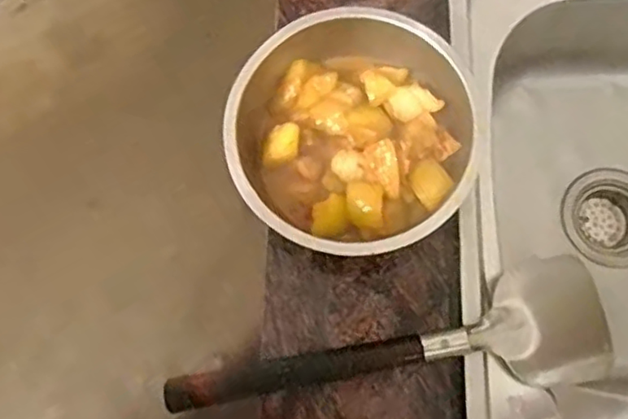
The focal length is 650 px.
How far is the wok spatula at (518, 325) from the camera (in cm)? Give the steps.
Edge pixels: (162, 386), (611, 353)
Actual size ≈ 34.9 cm
Size in pixels = √((611 − 162)² + (386 − 353)²) = 450 px
Distance = focal length × actual size / size in pixels = 650 × 34.9 / 450 = 50.4 cm
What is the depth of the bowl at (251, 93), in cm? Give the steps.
Edge pixels: (222, 131), (478, 131)
Actual size ≈ 20.4 cm
Size in pixels = 478 − 222 = 256 px
Distance = focal length × actual size / size in pixels = 650 × 20.4 / 256 = 51.8 cm
